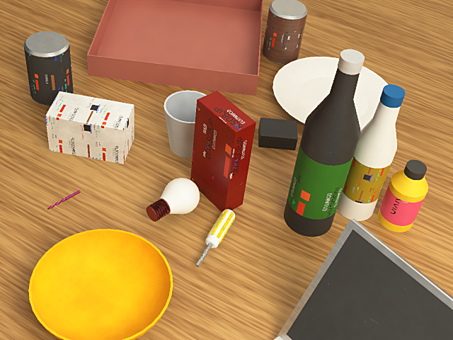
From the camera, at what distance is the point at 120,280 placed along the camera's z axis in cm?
89.4

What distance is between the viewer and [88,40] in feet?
4.26

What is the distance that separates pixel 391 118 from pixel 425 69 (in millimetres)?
500

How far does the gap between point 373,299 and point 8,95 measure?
736mm

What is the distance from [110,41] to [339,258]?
0.72 meters

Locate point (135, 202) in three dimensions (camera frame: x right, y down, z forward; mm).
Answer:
(-139, 50, 1004)

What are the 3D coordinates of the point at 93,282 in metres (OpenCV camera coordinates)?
(-0.181, 0.152, 0.888)

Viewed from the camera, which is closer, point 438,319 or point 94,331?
point 438,319

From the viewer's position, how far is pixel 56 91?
3.685ft

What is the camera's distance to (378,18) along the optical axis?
146.7 cm

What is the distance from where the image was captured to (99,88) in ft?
3.92

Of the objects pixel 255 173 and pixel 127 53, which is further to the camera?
pixel 127 53

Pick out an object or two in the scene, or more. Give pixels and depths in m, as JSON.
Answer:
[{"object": "bottle", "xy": [325, 153], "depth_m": 0.871}]

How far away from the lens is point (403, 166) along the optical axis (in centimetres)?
112.2

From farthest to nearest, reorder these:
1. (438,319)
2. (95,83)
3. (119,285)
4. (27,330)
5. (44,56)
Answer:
1. (95,83)
2. (44,56)
3. (119,285)
4. (27,330)
5. (438,319)

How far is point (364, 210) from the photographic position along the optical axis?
100.4 centimetres

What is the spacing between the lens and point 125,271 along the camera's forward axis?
2.958ft

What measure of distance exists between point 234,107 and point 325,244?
248 mm
